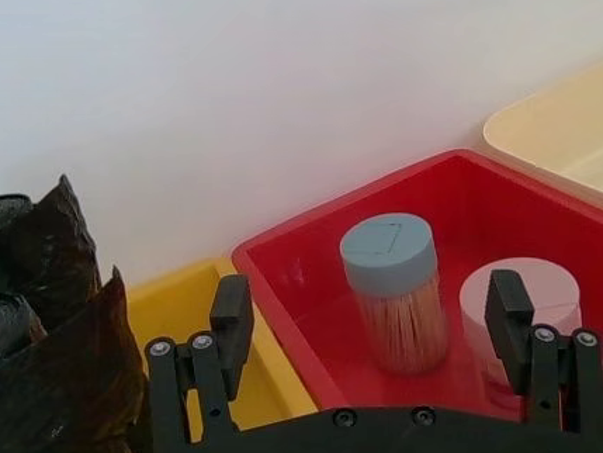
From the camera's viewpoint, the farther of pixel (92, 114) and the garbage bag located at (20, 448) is pixel (92, 114).
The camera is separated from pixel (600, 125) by 441mm.
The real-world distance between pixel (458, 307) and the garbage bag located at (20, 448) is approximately 263mm.
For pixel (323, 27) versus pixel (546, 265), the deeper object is pixel (323, 27).
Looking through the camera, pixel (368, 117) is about 380mm away.
